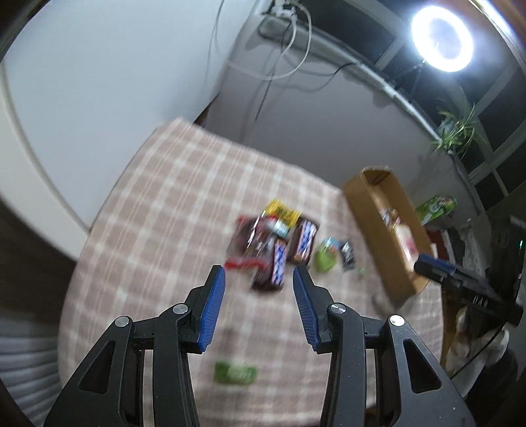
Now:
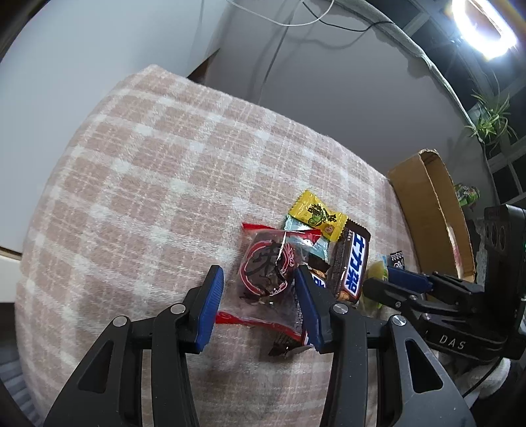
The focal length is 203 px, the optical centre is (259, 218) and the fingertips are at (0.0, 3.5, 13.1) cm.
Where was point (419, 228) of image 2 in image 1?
[369, 225]
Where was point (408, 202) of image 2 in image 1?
[358, 207]
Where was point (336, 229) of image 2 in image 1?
[292, 220]
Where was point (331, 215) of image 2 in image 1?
[290, 211]
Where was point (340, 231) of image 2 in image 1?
[294, 222]
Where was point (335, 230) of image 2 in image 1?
[291, 221]
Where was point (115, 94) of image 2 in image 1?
[158, 137]
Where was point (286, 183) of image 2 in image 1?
[263, 195]
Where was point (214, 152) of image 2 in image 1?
[222, 178]
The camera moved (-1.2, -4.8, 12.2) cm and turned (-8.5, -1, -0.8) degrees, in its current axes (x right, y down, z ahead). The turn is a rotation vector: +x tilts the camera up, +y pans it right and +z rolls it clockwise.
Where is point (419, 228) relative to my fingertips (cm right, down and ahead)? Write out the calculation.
Same point in image 1: (369, 225)
Lens distortion: too large to triangulate
Estimated depth ~ 21.0 cm
Right of the camera ~ 21.7 cm
Down from the camera ~ 1.4 cm
Offset = (right, down, depth) - fingertips = (21.7, 1.4, 21.0) - (0.0, 3.5, 13.1) = (21.7, -2.1, 7.9) cm
Would closing now pinch that exact spot? no
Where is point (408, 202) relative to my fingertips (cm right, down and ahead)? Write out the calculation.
Same point in image 1: (358, 207)
Lens distortion: too large to triangulate
Estimated depth ~ 22.1 cm
Right of the camera ~ 20.4 cm
Down from the camera ~ -2.2 cm
Offset = (right, down, depth) - fingertips = (20.4, -2.2, 22.1) - (0.0, 3.5, 13.1) = (20.4, -5.7, 9.0) cm
Would closing now pinch that exact spot? no
